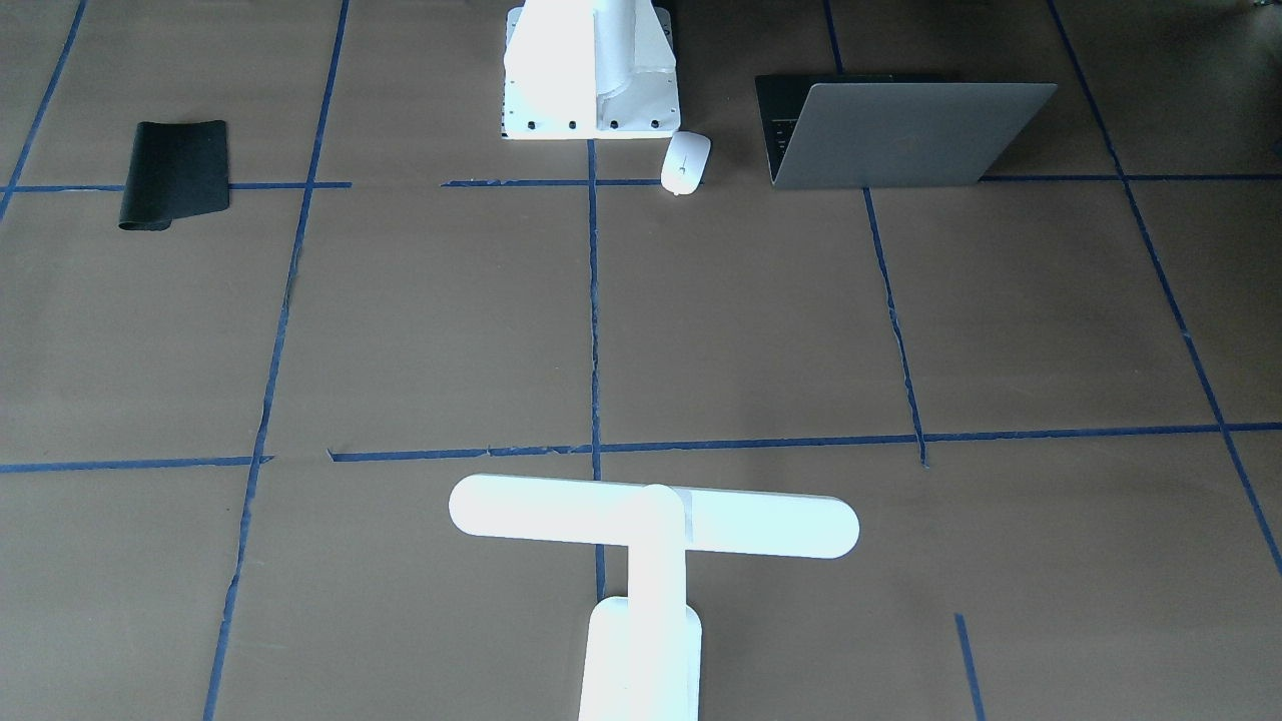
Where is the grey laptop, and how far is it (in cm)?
(828, 130), 87.7 cm
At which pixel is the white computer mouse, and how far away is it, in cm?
(685, 159), 99.2 cm
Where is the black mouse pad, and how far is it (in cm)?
(175, 170), 97.5 cm
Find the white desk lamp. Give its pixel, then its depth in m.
(644, 651), 0.423 m
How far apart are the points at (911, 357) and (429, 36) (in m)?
0.88
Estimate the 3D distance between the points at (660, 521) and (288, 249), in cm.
72.4
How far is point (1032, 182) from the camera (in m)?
1.03
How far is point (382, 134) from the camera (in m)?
1.01
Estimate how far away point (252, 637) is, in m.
0.73
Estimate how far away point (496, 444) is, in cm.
83.1
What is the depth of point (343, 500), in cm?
79.9
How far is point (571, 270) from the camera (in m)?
0.93
